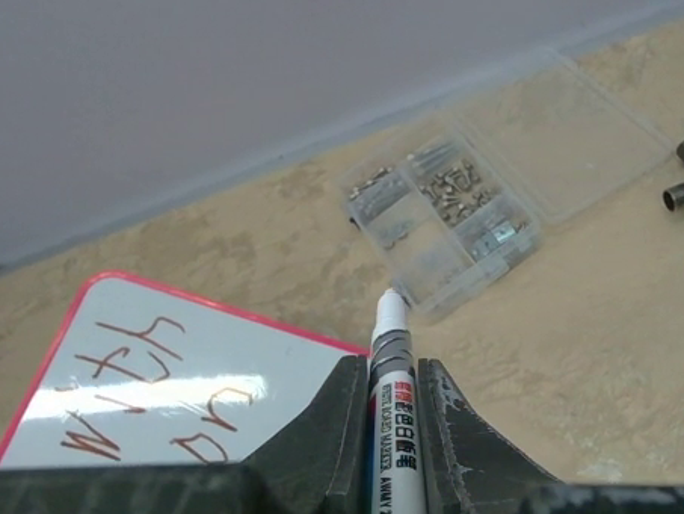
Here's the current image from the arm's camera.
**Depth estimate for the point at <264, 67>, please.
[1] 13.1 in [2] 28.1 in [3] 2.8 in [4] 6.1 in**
[2] 28.1 in

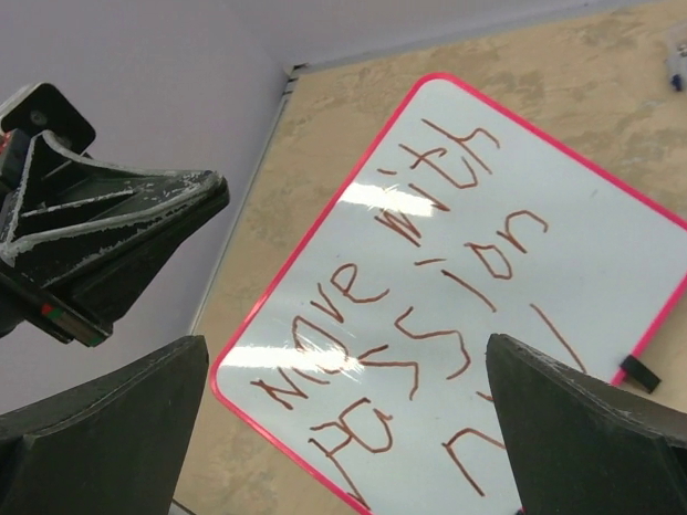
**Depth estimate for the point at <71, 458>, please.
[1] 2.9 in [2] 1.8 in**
[1] 2.9 in

